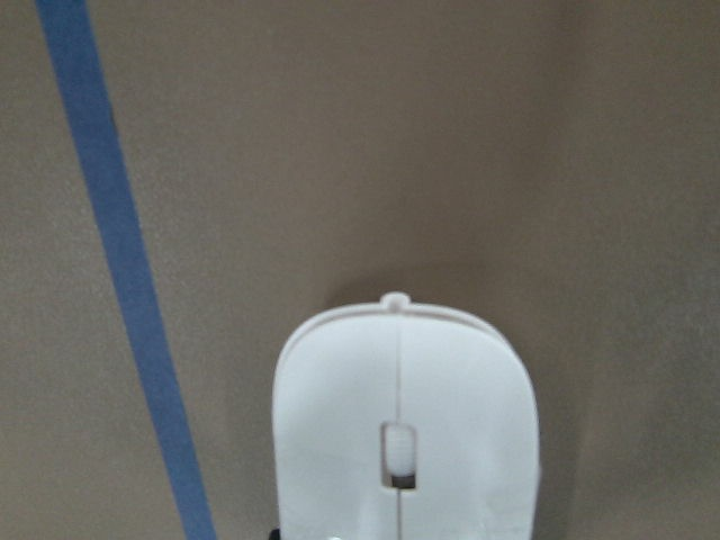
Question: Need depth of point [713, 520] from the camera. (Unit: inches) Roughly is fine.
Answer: 6 inches

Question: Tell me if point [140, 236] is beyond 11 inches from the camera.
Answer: no

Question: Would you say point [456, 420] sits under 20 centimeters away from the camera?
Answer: yes

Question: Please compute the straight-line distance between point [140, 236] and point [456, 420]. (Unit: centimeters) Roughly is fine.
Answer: 9 centimeters

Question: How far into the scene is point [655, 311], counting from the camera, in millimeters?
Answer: 121 millimeters

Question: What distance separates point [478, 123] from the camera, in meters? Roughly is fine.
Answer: 0.11 meters

